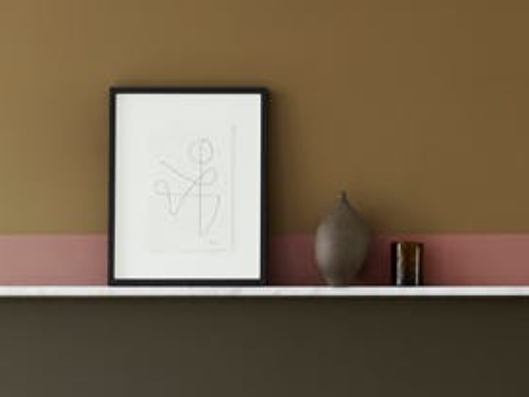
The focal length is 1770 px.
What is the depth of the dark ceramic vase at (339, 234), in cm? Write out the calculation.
Edge pixels: (342, 193), (342, 287)
Physical size ≈ 25.5 cm
Size in the image = 287 − 193 = 94 px
Distance from the camera = focal length × physical size / size in the image = 1770 × 25.5 / 94 = 480.2 cm
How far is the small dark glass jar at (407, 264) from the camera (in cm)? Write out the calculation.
Edge pixels: (406, 240), (406, 287)
Physical size ≈ 13.0 cm
Size in the image = 287 − 240 = 47 px
Distance from the camera = focal length × physical size / size in the image = 1770 × 13.0 / 47 = 489.6 cm
